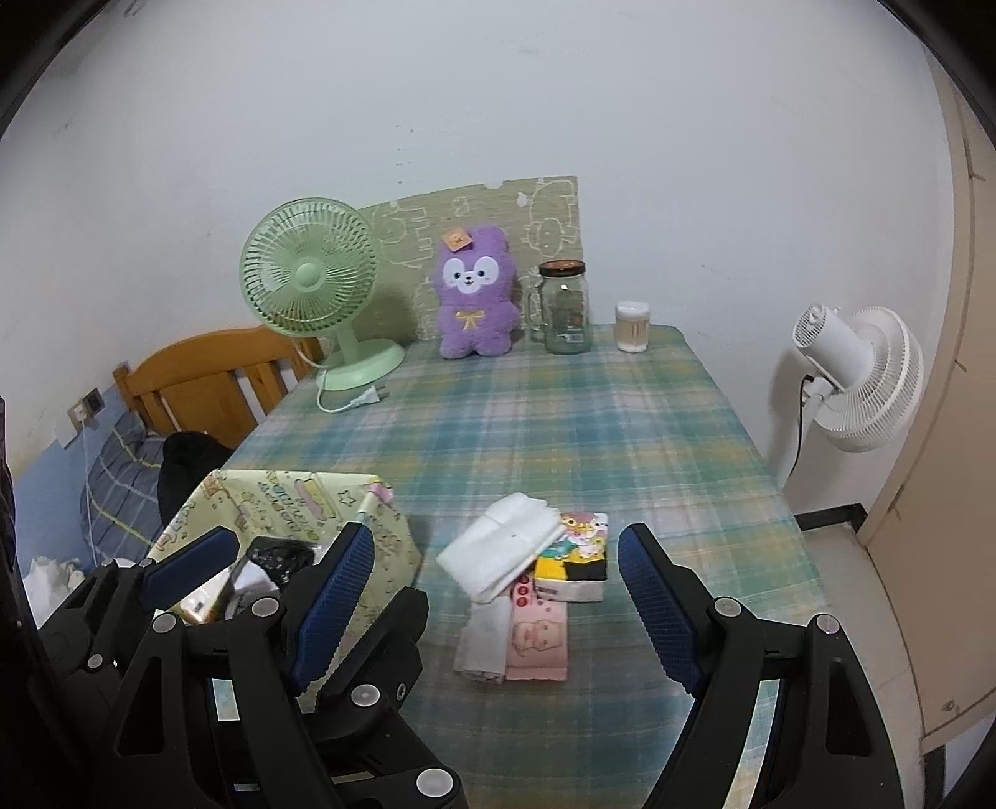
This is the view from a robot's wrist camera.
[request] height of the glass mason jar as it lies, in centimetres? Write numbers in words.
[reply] fourteen centimetres
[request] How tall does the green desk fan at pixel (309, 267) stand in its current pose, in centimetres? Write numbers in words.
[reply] thirty centimetres
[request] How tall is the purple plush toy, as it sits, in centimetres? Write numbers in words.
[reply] eighteen centimetres
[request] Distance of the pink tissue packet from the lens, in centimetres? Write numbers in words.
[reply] twenty-two centimetres
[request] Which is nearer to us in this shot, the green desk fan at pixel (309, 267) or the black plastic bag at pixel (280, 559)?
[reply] the black plastic bag
